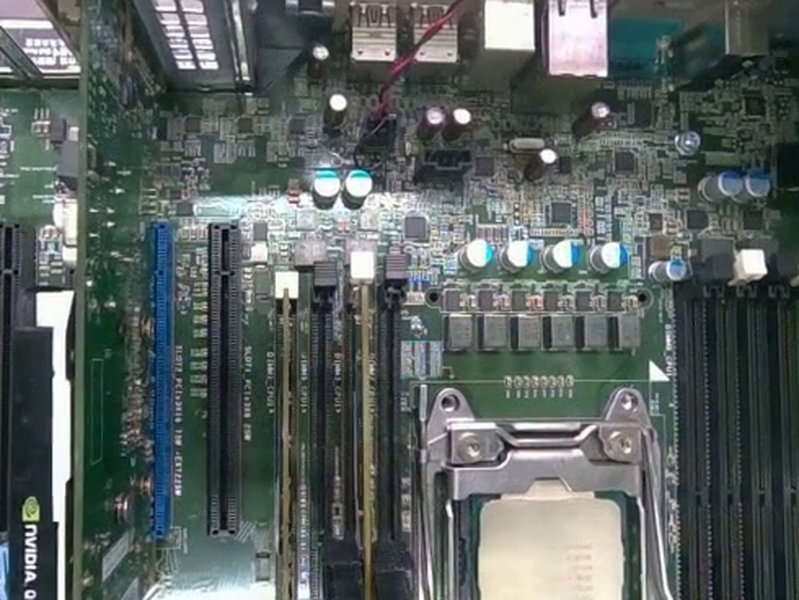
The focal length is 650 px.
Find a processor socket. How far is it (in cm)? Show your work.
Pixel: (550, 527)
Edges: (418, 522), (664, 522)
Size in pixels = 664 − 418 = 246 px
Real size ≈ 7.5 cm
Distance = focal length × real size ÷ size in pixels = 650 × 7.5 ÷ 246 = 19.8 cm
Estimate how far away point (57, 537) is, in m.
0.122
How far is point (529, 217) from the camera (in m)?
0.200
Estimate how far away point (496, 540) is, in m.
0.189
